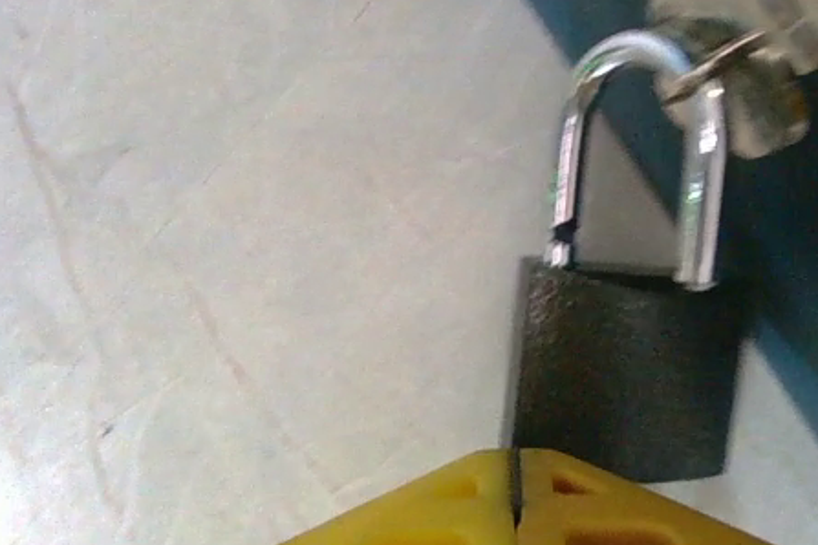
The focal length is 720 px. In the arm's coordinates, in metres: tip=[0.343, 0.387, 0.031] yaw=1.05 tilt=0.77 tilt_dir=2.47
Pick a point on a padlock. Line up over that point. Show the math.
Padlock: pixel (623, 372)
Spot straight below the gripper: (502, 488)
Gap right in the image ~ 0.013 m
Gap up in the image ~ 0.016 m
Image right, in the arm's axes = (cos(yaw), sin(yaw)) = (cos(1.05), sin(1.05)) = (0.498, 0.867)
Image up, in the arm's axes = (-sin(yaw), cos(yaw)) = (-0.867, 0.498)
Move = gap right * image right + gap up * image up = 0.013 * (0.498, 0.867) + 0.016 * (-0.867, 0.498) = (-0.007, 0.019) m
Target = tip + move = (0.343, 0.387) + (-0.007, 0.019) = (0.336, 0.406) m
Length of the move = sqrt((-0.007)**2 + 0.019**2) = 0.02025 m
Lined up already (within 0.02 m)? 0.02025 >= 0.02, so no
